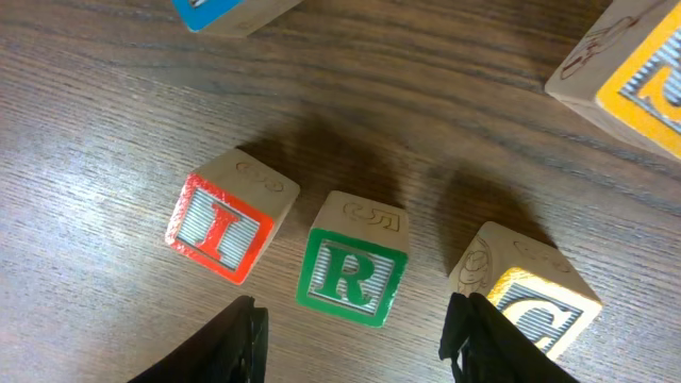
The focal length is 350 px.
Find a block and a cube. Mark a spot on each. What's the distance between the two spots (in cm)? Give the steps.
Block: at (237, 196), depth ~ 10.4 cm
Cube: at (512, 269), depth ~ 9.7 cm
Difference across the image ~ 8.2 cm
Depth difference = 10.4 - 9.7 = 0.7 cm
Straight-line distance = sqrt(difference across the image**2 + depth difference**2) = sqrt(8.2**2 + 0.7**2) = 8.2 cm
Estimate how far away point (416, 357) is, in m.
0.152
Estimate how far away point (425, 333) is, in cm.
14.6
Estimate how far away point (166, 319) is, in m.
0.169
